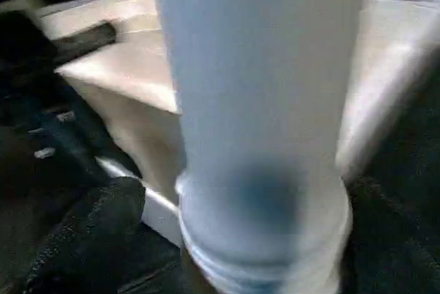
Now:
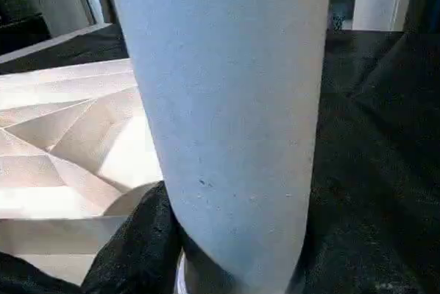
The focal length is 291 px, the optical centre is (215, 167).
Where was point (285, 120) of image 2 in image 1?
moved
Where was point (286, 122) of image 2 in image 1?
moved
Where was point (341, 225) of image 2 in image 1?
on the gripper
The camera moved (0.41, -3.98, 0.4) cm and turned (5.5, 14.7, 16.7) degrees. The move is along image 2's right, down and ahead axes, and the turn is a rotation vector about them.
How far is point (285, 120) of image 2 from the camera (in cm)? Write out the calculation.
Match in image 1: it moved, so can't triangulate
Depth by eye ~ 5.3 cm
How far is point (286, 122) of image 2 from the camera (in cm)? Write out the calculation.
Match in image 1: it moved, so can't triangulate
Depth by eye ~ 5.4 cm
